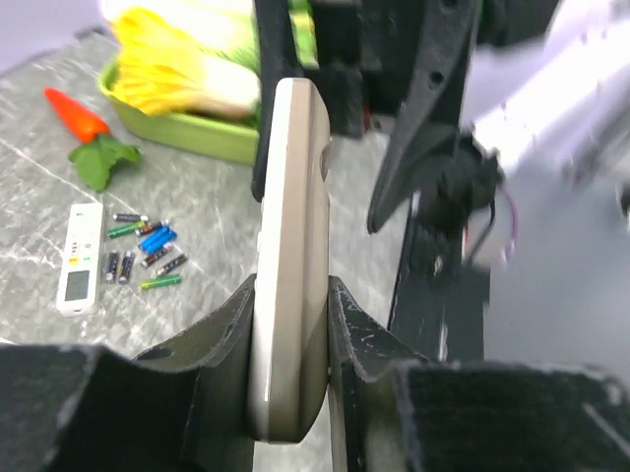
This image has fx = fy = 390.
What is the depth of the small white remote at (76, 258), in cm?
42.2
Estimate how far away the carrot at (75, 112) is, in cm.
57.7
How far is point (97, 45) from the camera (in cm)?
75.4
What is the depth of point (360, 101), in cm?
24.3
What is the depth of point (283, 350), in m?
0.101
